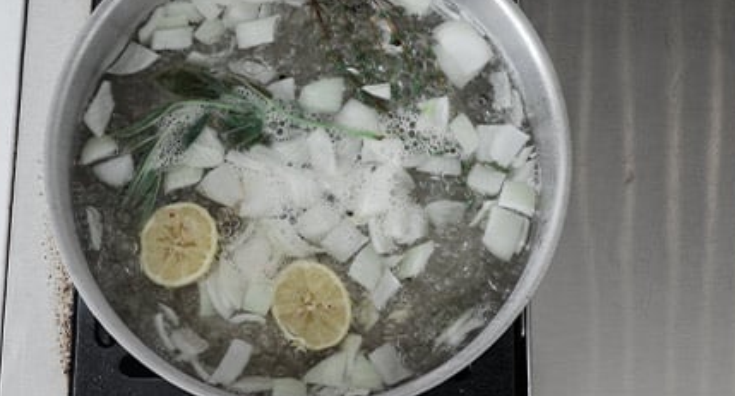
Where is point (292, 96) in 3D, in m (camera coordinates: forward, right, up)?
(1.04, -0.07, 0.09)

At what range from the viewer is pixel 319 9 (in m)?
1.07

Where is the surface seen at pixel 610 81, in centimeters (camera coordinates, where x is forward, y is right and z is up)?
(120, 26, 12)

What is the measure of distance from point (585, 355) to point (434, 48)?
35 centimetres

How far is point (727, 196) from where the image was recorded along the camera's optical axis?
1.18 m

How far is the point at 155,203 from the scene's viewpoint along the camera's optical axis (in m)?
1.01

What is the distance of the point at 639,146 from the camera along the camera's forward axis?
3.89 ft

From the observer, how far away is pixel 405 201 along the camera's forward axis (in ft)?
3.39

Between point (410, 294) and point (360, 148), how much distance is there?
0.47 feet

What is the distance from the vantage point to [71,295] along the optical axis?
1111mm

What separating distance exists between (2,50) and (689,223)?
2.46 ft

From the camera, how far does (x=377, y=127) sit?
1043mm

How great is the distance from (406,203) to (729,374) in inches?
15.3

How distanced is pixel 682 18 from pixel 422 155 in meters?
0.38

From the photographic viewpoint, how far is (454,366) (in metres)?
0.93

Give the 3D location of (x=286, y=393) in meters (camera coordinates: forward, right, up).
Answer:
(0.98, -0.07, -0.17)

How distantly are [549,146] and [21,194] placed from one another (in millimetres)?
540

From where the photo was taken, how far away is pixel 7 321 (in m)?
1.12
